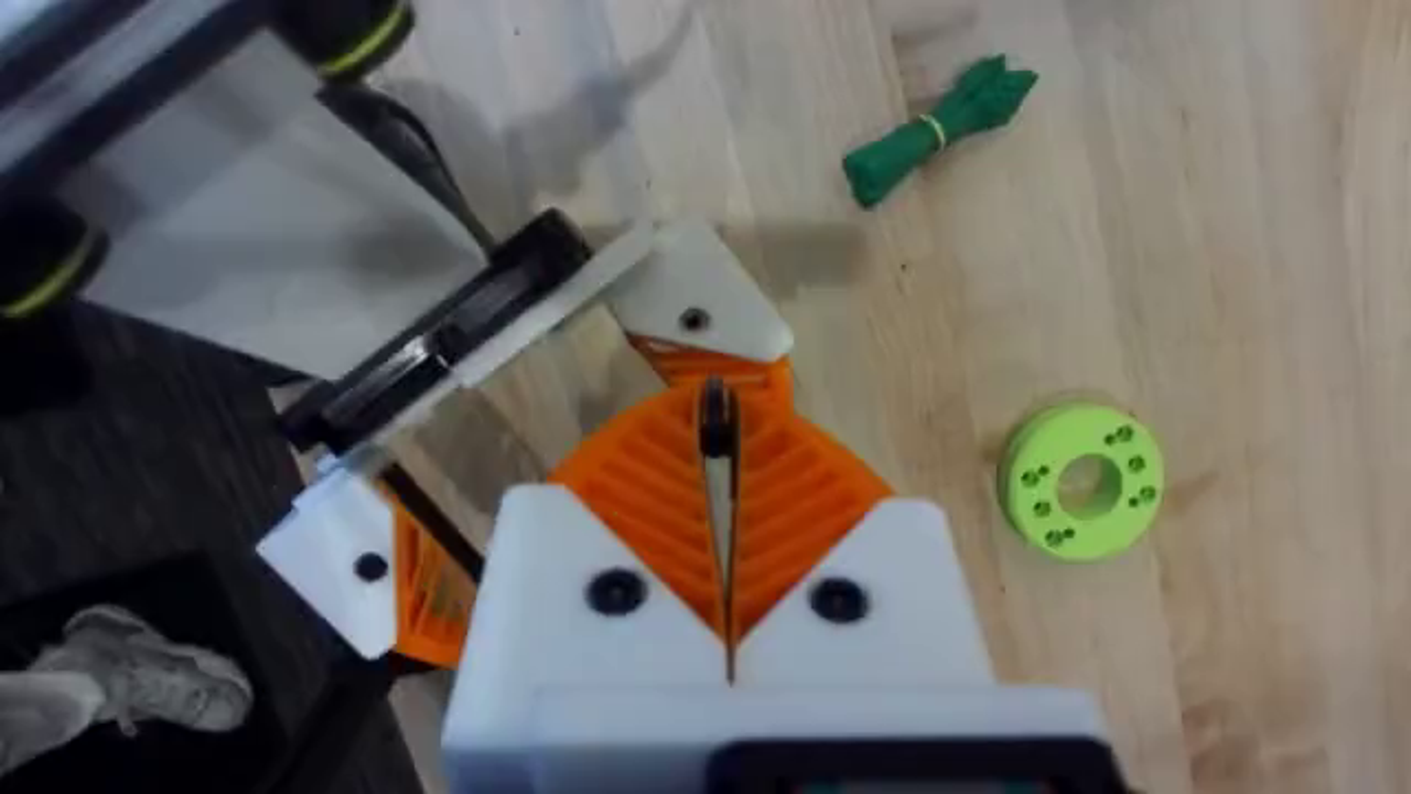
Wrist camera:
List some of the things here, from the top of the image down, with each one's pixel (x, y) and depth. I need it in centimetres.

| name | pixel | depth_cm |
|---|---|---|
| green bundled cloth | [986, 95] | 39.3 |
| lime green plastic ring | [1125, 499] | 44.5 |
| gray sneaker | [142, 673] | 129.3 |

